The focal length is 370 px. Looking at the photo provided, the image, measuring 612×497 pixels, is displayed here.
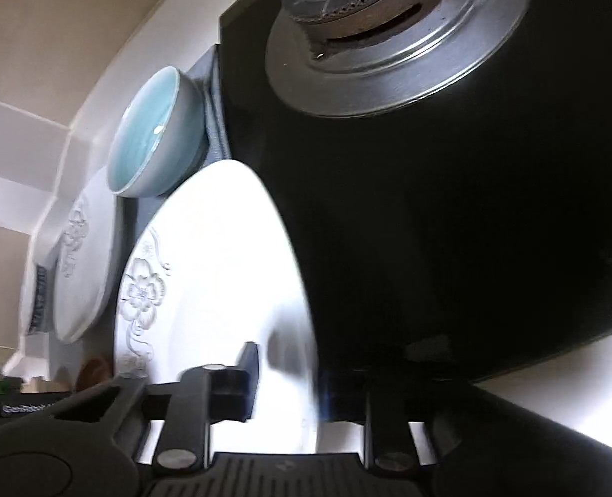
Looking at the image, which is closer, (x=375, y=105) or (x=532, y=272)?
(x=532, y=272)

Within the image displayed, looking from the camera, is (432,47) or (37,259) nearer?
(432,47)

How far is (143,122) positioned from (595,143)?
14.08 inches

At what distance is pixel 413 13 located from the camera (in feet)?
0.578

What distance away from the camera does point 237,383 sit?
9.6 centimetres

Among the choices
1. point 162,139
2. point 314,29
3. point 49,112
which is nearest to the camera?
point 314,29

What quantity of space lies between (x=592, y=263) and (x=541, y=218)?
1.10 inches

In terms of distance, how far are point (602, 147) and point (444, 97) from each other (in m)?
0.081

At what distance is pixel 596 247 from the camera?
0.111 metres

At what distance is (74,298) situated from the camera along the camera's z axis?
0.411m

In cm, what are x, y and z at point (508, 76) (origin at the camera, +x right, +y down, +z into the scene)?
(9.7, -8.3, 14.7)

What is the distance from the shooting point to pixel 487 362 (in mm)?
129

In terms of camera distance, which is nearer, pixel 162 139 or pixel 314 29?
pixel 314 29

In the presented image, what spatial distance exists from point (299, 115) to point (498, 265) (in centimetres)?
15.4

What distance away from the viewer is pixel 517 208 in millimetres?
135

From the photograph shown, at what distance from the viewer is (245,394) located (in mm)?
95

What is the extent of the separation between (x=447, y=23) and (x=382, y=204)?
11.0 centimetres

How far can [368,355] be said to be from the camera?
161 millimetres

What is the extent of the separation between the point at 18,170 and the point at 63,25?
23.6cm

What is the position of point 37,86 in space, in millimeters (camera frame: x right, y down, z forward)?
(-427, -269, 448)

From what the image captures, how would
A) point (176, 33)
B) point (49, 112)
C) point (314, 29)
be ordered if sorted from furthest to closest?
point (49, 112) > point (176, 33) > point (314, 29)

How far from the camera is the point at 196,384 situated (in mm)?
84

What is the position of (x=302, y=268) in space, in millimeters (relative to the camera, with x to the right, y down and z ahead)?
(-2, 10, 189)
